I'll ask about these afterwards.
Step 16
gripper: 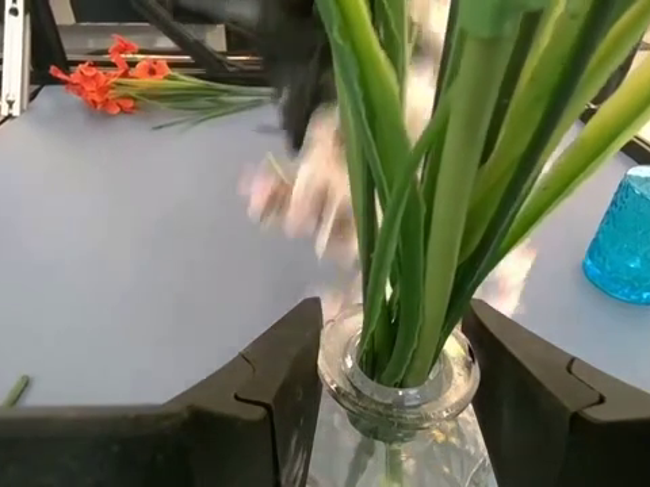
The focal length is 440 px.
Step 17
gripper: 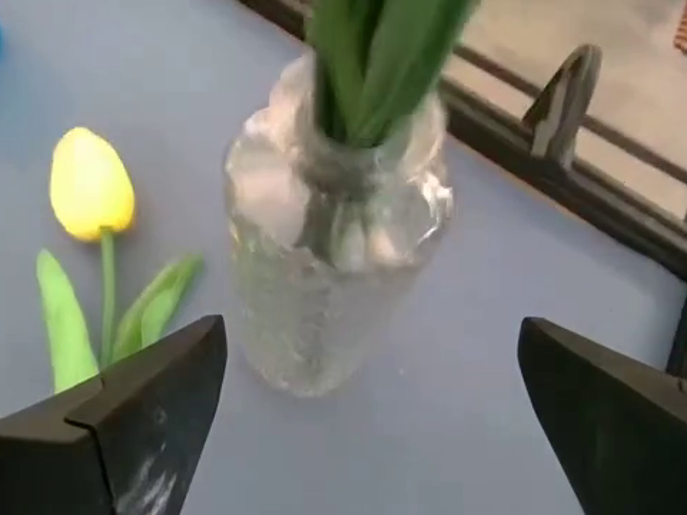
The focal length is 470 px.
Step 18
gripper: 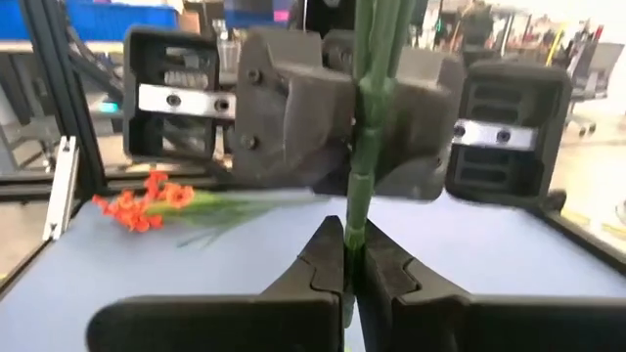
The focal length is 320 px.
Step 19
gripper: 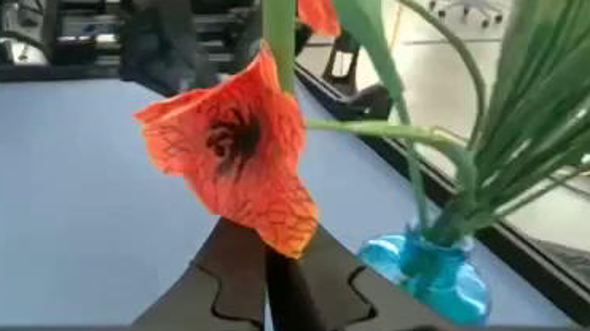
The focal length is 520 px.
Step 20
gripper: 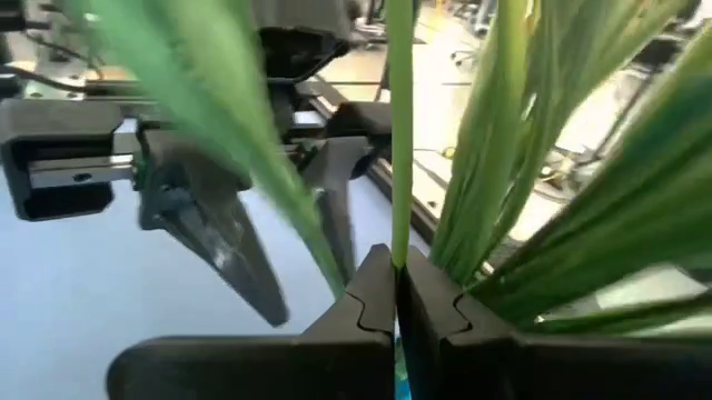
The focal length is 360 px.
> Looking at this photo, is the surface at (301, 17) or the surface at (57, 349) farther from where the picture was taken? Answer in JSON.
{"answer": "surface at (57, 349)"}
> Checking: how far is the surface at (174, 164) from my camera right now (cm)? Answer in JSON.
{"answer_cm": 14.0}
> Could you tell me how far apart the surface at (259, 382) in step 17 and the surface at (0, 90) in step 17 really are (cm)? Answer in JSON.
{"answer_cm": 21.9}
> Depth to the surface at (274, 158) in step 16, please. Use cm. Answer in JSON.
{"answer_cm": 48.8}
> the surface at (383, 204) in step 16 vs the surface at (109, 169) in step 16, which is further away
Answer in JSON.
{"answer": "surface at (109, 169) in step 16"}
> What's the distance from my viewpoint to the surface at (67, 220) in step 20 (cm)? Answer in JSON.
{"answer_cm": 30.3}
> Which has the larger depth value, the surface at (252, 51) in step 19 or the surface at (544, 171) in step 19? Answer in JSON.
{"answer": "surface at (252, 51) in step 19"}
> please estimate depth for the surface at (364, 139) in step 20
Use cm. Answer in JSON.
{"answer_cm": 20.5}
